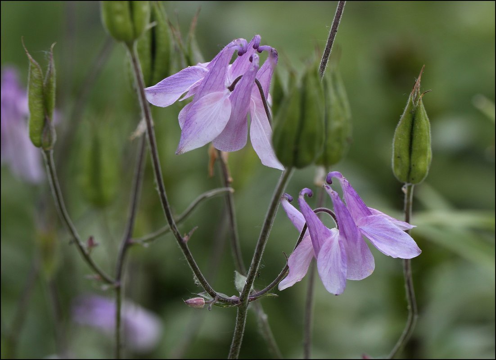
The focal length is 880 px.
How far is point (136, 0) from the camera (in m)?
0.23
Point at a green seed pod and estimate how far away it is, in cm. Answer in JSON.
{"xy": [412, 141], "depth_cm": 24.5}
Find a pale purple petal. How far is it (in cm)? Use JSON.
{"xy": [238, 113], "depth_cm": 21.6}
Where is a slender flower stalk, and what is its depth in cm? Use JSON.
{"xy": [161, 180], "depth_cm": 22.2}
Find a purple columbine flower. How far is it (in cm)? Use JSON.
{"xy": [344, 240], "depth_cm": 21.2}
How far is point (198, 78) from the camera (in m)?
0.23
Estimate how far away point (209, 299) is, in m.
0.22
